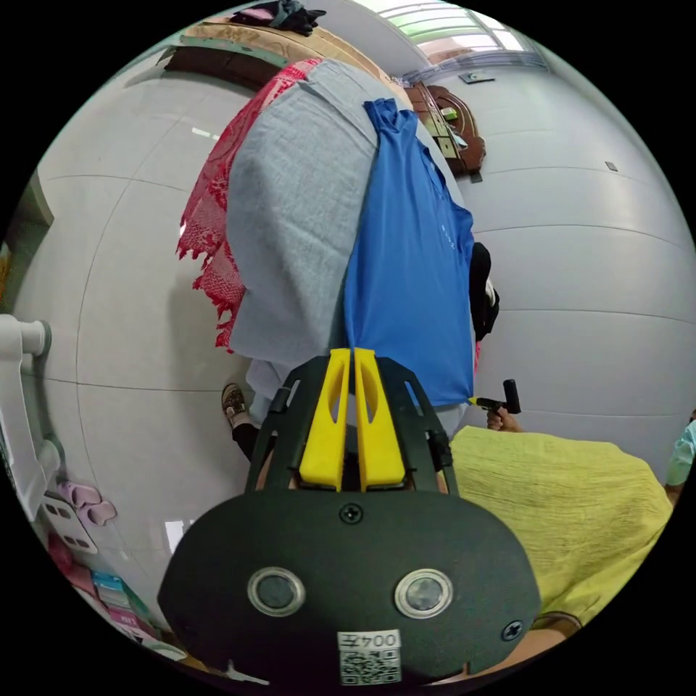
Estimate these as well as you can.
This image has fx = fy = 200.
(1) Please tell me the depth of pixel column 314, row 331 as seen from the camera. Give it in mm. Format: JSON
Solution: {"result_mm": 184}
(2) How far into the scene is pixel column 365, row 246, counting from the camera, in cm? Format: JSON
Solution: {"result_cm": 21.1}
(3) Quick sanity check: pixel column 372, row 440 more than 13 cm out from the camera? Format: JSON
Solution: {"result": false}
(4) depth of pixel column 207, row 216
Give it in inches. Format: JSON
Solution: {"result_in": 8.2}
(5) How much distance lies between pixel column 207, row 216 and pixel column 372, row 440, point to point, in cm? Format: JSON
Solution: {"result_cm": 34.4}
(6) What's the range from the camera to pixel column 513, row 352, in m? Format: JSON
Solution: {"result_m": 0.931}
